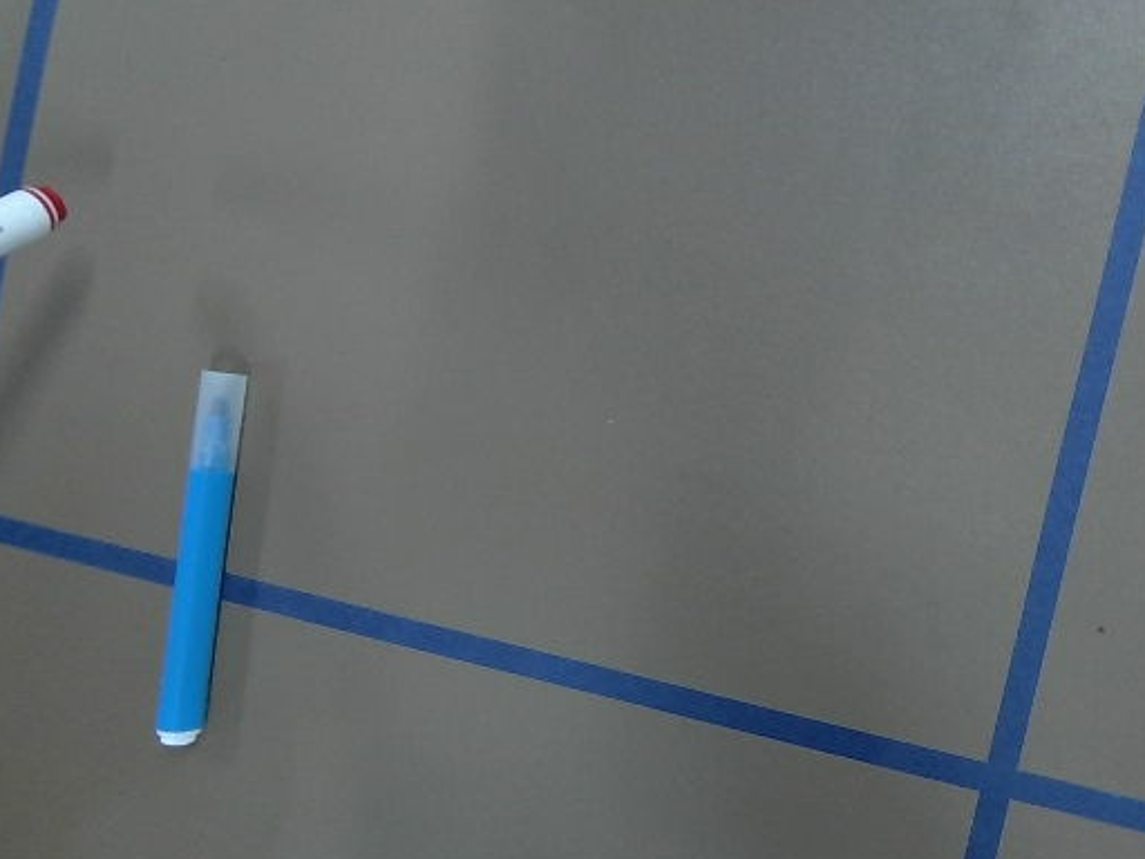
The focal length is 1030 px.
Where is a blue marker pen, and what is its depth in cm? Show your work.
Location: (224, 390)
Opposite edges: (178, 743), (223, 372)
Span in the image = sqrt((223 - 178)^2 + (743 - 372)^2) = 374 px
Real span: about 13.2 cm
Depth = focal length * real span / span in the image = 1030 * 13.2 / 374 = 36.4 cm
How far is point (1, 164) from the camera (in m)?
0.38
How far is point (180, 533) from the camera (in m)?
0.37
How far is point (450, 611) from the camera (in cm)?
36.4
